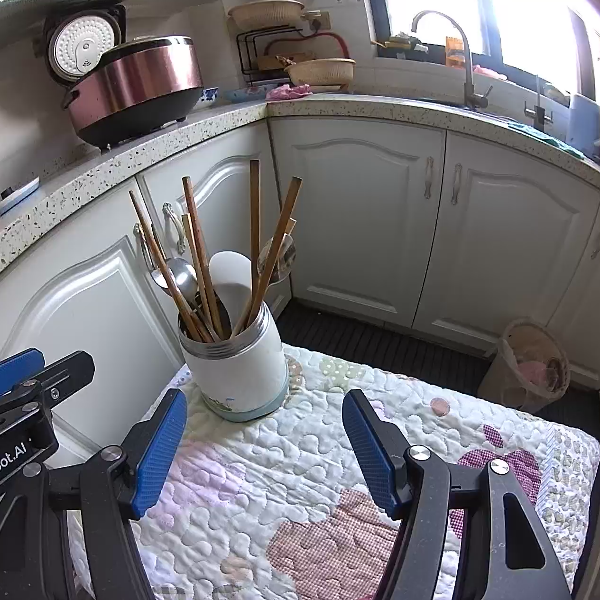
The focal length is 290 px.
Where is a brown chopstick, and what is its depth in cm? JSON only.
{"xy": [187, 316], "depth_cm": 26.7}
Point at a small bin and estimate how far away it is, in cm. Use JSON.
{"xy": [509, 373], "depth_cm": 53.3}
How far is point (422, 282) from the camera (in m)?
0.771
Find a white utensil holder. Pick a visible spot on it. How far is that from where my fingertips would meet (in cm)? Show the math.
Where the fingertips would meet: pixel (262, 400), depth ≈ 12.9 cm
White utensil holder: pixel (240, 373), depth ≈ 26.0 cm
Forward = object depth − fingertip depth = 26.0 − 12.9 = 13.1 cm
Right of the fingertips ≈ -1.9 cm
Down from the fingertips ≈ 1.2 cm
Distance = √(forward² + right² + down²) = √(13.1² + (-1.9)² + 1.2²) = 13.3 cm
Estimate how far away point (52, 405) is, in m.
0.105
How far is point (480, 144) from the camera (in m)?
0.415
